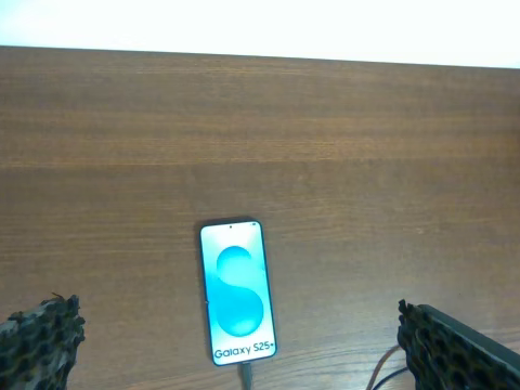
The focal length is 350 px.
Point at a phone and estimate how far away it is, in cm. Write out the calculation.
Pixel: (233, 254)
Opposite edges: (229, 223), (245, 359)
Span in the image = √((245 − 229)² + (359 − 223)²) = 137 px
True span ≈ 15.6 cm
Depth = focal length × true span ÷ span in the image = 350 × 15.6 ÷ 137 = 39.9 cm
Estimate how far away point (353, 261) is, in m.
0.453
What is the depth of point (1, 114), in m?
0.398
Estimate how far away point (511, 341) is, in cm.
47.9
